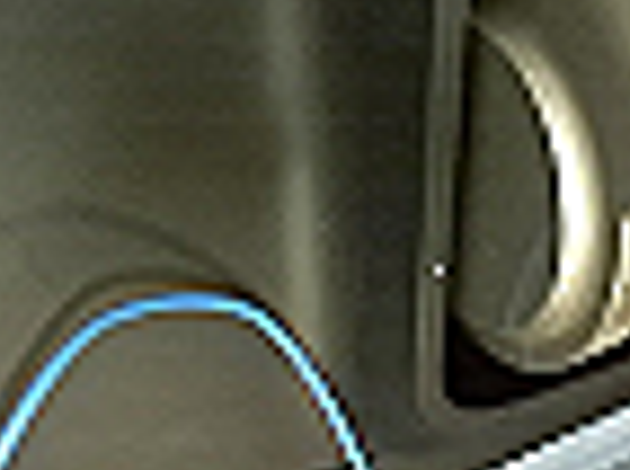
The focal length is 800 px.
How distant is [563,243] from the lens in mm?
204

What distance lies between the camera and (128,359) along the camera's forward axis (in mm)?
252

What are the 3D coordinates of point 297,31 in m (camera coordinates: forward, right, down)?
(0.232, -0.005, -0.059)

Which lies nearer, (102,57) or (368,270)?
(102,57)

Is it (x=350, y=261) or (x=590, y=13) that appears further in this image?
(x=350, y=261)

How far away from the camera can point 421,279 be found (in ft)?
0.82

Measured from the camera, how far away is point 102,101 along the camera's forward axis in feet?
0.73

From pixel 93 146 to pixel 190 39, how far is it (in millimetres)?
39

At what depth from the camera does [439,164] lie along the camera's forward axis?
8.97 inches

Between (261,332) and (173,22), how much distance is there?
0.338ft

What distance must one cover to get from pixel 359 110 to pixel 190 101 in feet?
0.16

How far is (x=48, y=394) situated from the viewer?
245 millimetres

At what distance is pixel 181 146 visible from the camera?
0.773ft

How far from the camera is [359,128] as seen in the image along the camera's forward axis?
0.24 meters

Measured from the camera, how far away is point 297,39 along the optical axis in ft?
0.76

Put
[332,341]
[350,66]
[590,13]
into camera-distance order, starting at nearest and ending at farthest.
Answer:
1. [590,13]
2. [350,66]
3. [332,341]

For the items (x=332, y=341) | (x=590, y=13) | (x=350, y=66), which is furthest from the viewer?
(x=332, y=341)

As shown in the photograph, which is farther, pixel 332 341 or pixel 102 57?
pixel 332 341

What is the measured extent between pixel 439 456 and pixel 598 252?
15.2cm

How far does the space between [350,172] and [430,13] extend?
0.06 m

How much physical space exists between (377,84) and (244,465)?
0.469 ft

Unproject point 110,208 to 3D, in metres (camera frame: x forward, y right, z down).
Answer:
(0.234, -0.056, -0.008)

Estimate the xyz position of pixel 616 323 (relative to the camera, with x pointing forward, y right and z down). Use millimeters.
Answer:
(214, 84, 25)
